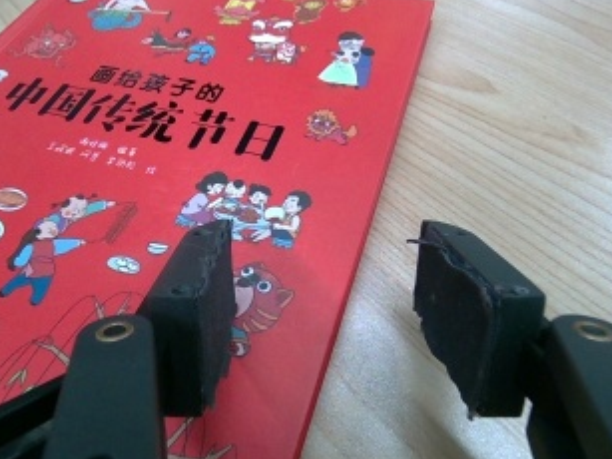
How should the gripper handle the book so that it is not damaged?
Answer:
The gripper should grasp the book gently by its edge and avoid scratching or bending the cover.
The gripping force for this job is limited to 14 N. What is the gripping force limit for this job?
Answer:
14 N.
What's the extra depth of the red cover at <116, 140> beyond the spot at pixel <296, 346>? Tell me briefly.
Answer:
By about 0.039 metres.
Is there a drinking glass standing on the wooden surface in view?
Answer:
No, there is no drinking glass standing on the wooden surface in view.
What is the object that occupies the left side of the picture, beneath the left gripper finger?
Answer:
It is a red book with Chinese characters and cartoon illustrations on its cover.
